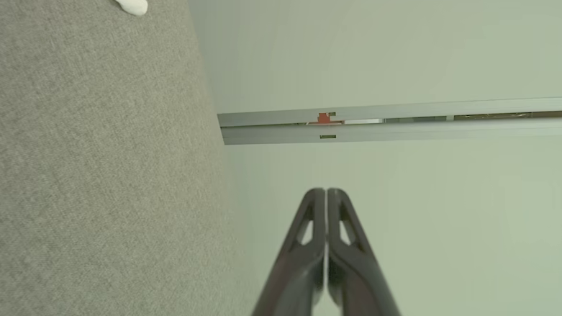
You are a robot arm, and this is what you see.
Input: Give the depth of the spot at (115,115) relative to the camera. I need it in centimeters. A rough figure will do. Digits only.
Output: 23
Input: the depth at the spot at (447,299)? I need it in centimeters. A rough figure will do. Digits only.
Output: 93
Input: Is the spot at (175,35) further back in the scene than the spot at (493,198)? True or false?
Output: False
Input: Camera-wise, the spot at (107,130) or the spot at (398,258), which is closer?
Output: spot at (107,130)
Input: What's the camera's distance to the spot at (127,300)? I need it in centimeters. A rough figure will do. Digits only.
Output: 23
